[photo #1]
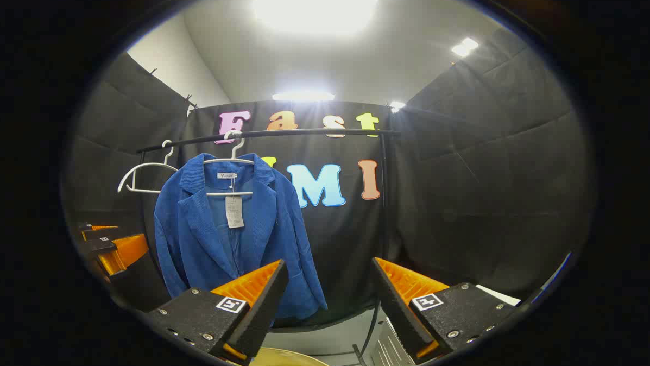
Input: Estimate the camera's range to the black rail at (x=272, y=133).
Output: 0.39 m
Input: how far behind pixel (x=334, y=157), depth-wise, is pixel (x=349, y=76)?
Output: 0.72 m
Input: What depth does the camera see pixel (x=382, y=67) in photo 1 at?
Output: 1.54 m
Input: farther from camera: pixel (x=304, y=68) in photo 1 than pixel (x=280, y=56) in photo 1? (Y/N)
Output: Y
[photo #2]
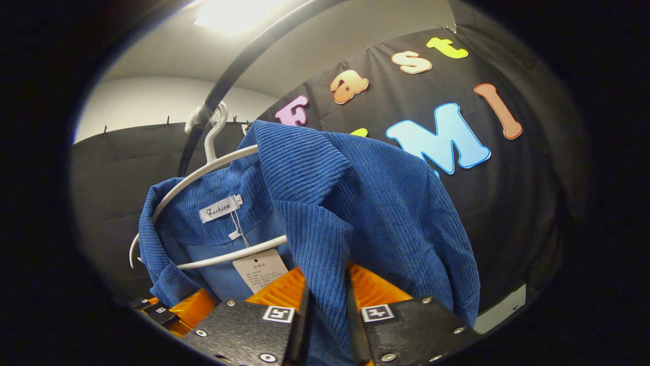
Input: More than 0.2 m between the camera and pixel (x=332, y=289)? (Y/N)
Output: N
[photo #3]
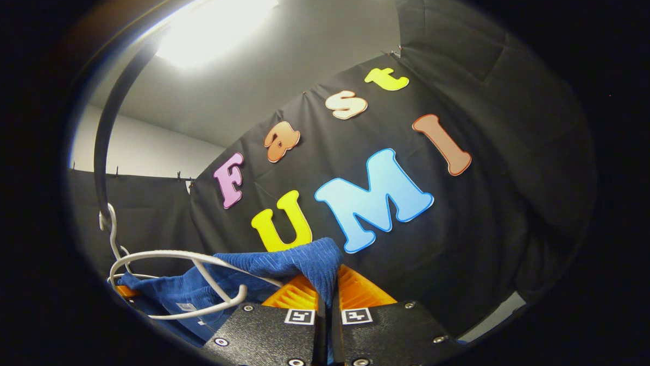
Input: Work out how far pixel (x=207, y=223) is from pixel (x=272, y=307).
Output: 0.97 m
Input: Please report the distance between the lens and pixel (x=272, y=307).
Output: 0.07 m
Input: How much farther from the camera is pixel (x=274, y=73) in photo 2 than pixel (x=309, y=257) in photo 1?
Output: 0.98 m
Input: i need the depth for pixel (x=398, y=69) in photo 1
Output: 1.52 m
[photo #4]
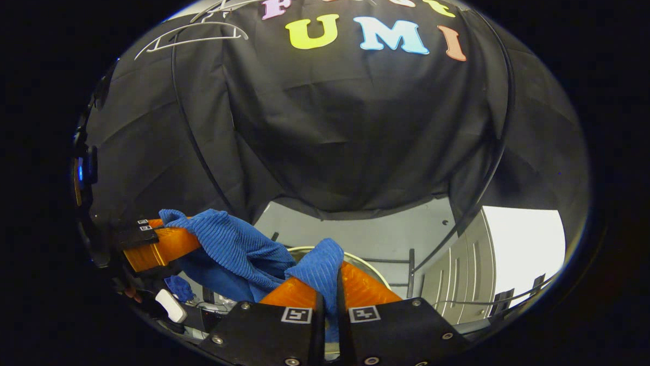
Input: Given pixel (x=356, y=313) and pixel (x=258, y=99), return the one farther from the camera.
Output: pixel (x=258, y=99)
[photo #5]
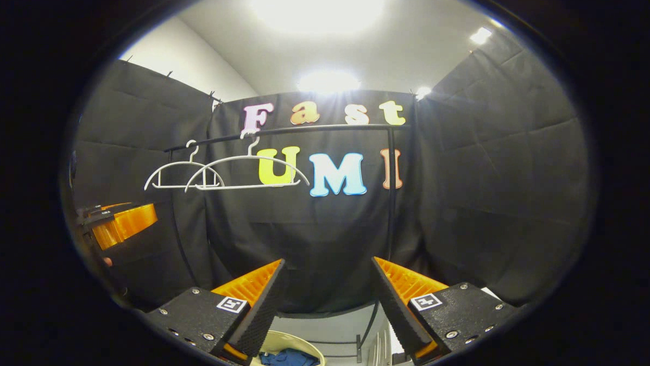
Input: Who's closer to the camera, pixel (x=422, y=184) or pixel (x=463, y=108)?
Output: pixel (x=463, y=108)
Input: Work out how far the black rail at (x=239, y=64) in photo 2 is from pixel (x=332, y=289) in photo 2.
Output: 0.20 m
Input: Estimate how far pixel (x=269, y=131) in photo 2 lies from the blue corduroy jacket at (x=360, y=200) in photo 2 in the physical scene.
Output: 0.10 m
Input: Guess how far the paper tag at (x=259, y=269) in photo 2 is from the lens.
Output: 0.14 m
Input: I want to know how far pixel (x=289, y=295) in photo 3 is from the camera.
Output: 0.09 m
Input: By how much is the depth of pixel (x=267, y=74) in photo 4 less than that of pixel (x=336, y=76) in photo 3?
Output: 0.24 m
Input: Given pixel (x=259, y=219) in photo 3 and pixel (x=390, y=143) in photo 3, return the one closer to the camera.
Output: pixel (x=390, y=143) in photo 3
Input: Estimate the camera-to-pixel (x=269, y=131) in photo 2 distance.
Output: 0.13 m
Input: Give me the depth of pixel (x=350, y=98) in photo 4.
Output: 0.66 m
